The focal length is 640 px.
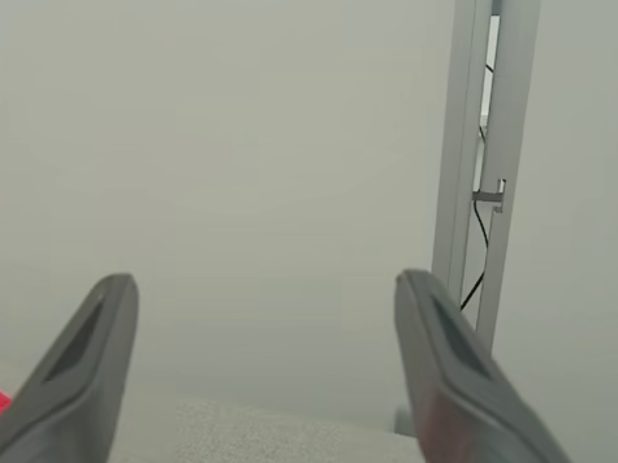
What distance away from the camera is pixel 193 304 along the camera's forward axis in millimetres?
741

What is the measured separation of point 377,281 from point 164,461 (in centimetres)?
35.1

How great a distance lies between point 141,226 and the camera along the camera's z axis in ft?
2.394

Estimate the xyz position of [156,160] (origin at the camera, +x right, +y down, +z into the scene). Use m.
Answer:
(-0.170, -0.079, 0.705)

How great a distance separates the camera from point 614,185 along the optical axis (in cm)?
61.8

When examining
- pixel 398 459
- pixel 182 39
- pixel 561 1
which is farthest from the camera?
pixel 182 39

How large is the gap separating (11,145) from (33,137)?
0.108 ft

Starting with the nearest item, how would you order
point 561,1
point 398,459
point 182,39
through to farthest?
point 398,459, point 561,1, point 182,39

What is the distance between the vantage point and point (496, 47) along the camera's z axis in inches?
24.33

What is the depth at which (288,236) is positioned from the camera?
0.697 meters

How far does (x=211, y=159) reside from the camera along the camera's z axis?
27.27 inches

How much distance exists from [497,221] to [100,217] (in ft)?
1.432

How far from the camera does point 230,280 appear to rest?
724mm

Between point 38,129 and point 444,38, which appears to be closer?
point 444,38

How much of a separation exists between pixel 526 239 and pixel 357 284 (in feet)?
0.571

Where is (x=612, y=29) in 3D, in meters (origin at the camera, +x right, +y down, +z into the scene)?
(0.265, -0.178, 0.586)

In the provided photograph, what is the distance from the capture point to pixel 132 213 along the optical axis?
0.728 meters

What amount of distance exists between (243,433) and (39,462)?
0.380 m

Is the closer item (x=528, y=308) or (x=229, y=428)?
(x=229, y=428)

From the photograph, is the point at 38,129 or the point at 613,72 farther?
the point at 38,129

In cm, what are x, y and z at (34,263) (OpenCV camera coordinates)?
(-33.9, 3.9, 77.2)

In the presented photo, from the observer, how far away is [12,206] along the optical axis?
758 millimetres

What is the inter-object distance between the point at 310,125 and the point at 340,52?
7.7cm
